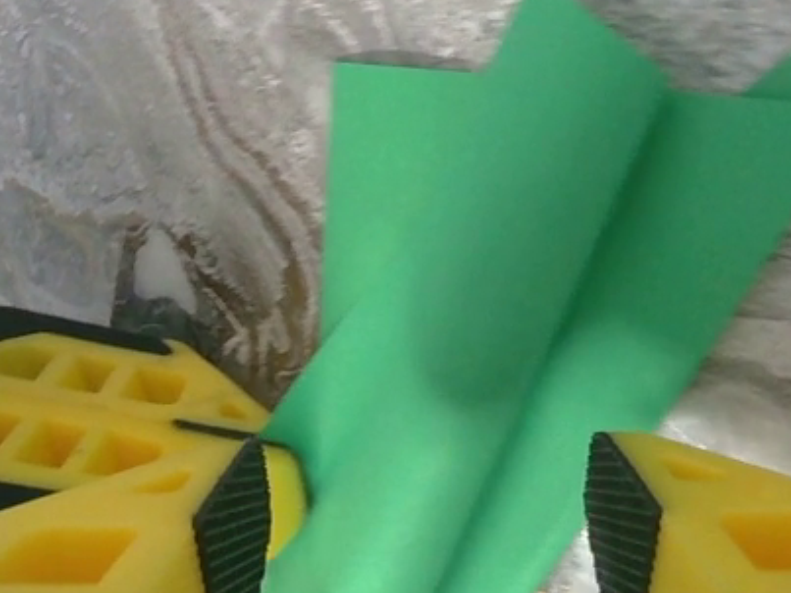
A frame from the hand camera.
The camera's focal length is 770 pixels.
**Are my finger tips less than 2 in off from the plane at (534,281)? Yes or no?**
Yes.

